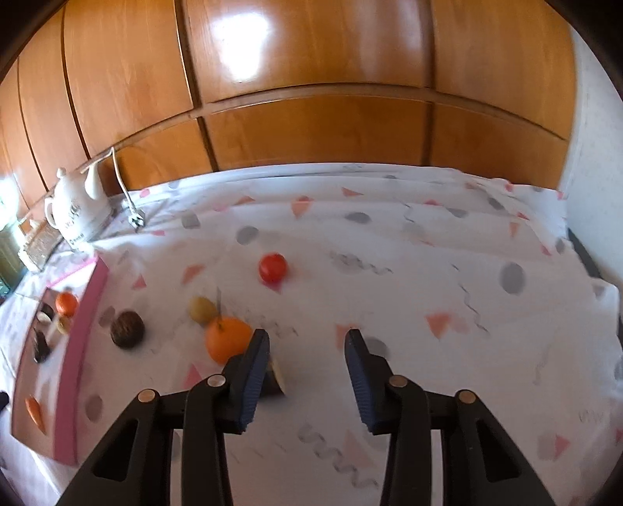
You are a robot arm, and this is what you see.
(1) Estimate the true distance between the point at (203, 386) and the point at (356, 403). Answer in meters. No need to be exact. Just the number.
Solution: 0.12
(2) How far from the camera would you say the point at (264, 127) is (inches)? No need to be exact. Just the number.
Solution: 14
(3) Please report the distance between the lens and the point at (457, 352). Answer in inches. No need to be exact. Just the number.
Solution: 6
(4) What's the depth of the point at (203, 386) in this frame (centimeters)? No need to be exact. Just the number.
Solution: 7
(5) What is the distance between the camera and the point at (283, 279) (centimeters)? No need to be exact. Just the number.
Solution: 24
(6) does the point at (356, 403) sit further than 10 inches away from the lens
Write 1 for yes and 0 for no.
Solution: 0
